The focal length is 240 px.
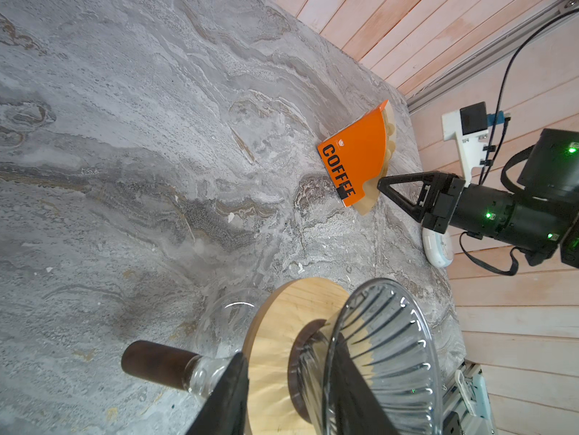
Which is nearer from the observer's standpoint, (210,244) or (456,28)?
(210,244)

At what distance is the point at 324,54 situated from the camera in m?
0.513

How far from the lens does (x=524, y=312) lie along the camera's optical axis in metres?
0.576

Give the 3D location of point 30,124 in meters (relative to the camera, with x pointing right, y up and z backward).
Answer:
(-0.211, 0.071, -0.201)

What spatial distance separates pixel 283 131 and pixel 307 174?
7.1 centimetres

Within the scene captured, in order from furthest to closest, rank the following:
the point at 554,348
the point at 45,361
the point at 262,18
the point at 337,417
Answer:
the point at 554,348, the point at 262,18, the point at 45,361, the point at 337,417

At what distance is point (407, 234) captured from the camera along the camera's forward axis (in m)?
0.561

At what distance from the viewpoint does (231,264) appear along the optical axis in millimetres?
279

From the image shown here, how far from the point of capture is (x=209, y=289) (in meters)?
0.257

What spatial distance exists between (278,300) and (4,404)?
191 mm

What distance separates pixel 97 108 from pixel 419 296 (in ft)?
2.006

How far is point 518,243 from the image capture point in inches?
11.53

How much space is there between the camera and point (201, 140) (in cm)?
29.2

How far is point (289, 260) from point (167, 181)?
0.569 ft

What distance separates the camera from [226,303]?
0.265 meters

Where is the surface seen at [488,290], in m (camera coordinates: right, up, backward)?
(0.520, -0.179, -0.630)

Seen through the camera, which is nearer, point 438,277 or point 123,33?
point 123,33
